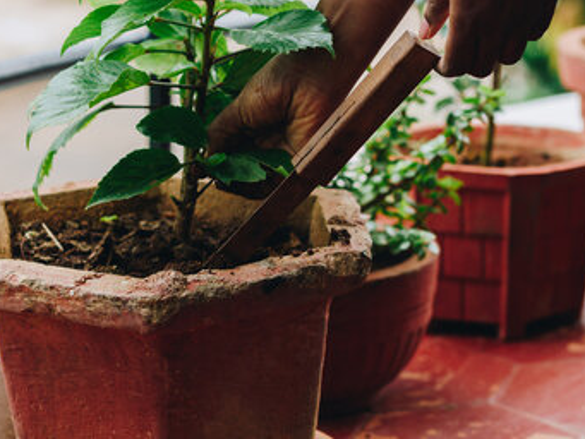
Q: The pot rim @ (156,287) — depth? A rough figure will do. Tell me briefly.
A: About 1.4 m from the camera.
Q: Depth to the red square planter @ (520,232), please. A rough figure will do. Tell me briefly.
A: Close to 2.1 m.
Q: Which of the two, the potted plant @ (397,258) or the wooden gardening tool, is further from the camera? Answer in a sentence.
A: The potted plant is further away.
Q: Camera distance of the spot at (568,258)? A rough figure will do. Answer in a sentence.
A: The depth is 2.2 m.
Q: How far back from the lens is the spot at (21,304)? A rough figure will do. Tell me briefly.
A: Estimated at 1.4 m.
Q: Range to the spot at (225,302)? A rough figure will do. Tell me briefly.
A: 1.4 m from the camera.
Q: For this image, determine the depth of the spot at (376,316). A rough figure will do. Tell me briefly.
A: Somewhere near 1.9 m.
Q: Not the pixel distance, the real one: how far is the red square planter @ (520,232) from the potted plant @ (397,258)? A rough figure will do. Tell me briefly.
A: Straight line: 0.2 m.
